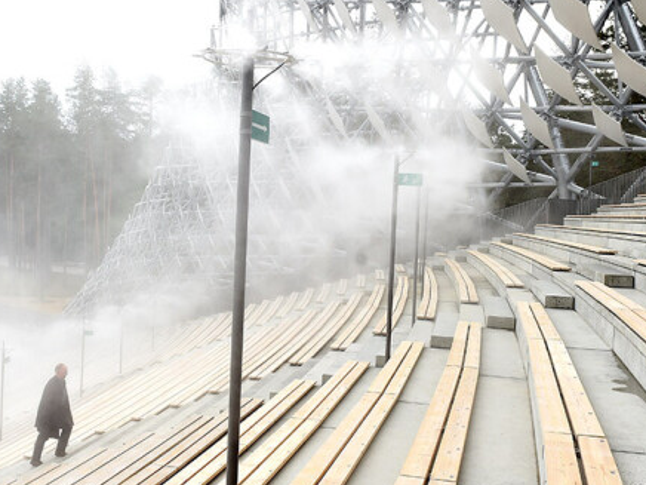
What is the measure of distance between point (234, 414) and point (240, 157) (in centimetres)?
147

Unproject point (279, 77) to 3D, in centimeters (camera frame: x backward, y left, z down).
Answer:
(-3025, 206, -786)

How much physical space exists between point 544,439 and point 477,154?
72.2 feet

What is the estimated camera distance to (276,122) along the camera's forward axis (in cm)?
2776

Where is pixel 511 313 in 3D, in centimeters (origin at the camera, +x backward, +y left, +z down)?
(-808, -244, 92)

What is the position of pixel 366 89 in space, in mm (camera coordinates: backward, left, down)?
(-26622, -1867, -6469)

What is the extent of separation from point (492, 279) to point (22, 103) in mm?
51597

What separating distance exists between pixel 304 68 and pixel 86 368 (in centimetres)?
1584

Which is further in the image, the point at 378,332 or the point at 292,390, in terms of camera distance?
the point at 378,332

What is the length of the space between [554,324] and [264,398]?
3.96 meters

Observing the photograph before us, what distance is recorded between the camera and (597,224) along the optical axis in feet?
43.1

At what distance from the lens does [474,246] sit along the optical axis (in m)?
21.5

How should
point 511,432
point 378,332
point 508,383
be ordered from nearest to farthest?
point 511,432 < point 508,383 < point 378,332

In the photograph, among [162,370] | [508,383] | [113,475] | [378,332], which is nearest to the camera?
[508,383]

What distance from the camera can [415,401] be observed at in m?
5.58

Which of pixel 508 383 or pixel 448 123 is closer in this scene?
pixel 508 383

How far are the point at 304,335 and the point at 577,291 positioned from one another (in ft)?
21.4

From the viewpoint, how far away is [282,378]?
9.69 metres

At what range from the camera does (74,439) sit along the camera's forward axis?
376 inches

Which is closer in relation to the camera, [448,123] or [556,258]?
[556,258]

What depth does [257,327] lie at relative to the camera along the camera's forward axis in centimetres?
1595

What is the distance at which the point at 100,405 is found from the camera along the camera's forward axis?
12.3 metres

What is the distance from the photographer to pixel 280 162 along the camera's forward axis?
87.4 feet
